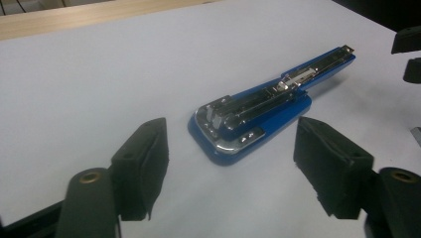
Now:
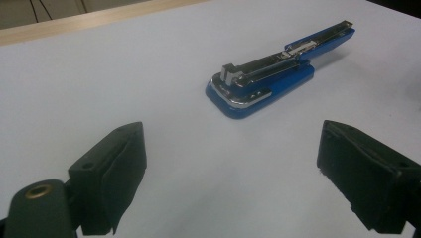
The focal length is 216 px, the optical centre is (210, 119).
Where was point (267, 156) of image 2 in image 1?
[258, 217]
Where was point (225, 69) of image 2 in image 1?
[213, 110]
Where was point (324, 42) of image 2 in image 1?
[324, 70]
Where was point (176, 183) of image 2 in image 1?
out of view
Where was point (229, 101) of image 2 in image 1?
[216, 145]
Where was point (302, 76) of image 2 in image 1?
[298, 110]
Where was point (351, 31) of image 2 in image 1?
[352, 57]
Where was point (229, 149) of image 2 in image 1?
[214, 208]
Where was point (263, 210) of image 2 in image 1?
out of view
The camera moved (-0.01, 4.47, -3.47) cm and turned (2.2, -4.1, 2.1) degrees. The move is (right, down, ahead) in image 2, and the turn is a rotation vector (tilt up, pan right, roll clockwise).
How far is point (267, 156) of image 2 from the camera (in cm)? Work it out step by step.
Same point in image 1: (258, 217)
Lens distortion: small
Without the rotation = (258, 217) rotated by (-2.2, 4.1, -2.1) degrees = (279, 227)
Disparity in y = 227 − 156 = 71 px
Pixels from centre = 227 − 119 = 108 px
Depth = (focal length × move down − pixels from centre × move ahead) / disparity = (216 × 4.47 − 108 × (-3.47)) / 71 = (965.52 − (-374.76)) / 71 = 1340.28 / 71 = 18.9 cm
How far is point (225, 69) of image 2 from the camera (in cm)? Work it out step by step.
Same point in image 1: (213, 110)
Lens distortion: small
Without the rotation = (213, 110) rotated by (-2.2, 4.1, -2.1) degrees = (228, 118)
Disparity in y = 118 − 69 = 49 px
Pixels from centre = 118 − 119 = -1 px
Depth = (focal length × move down − pixels from centre × move ahead) / disparity = (216 × 4.47 − (-1) × (-3.47)) / 49 = (965.52 − 3.47) / 49 = 962.05 / 49 = 19.6 cm
